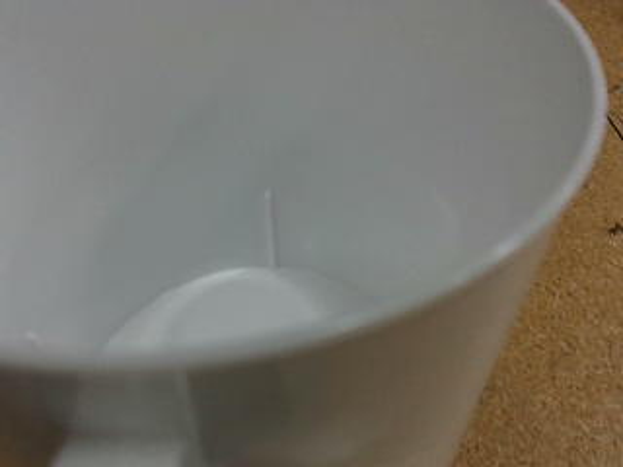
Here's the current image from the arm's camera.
### what depth is the spot at <575, 232> at
Use mm. No need to be exact. Just the number.
260

### What's the depth of the spot at <557, 357> in this frame in mm? No need to be exact. Just the number.
216

### Range to the spot at <596, 431> in mm? No need to be exact. Just the number.
197

### The spot at <557, 351> is how far from the spot at <577, 259> in mm? No need to be exact. Just the number.
49

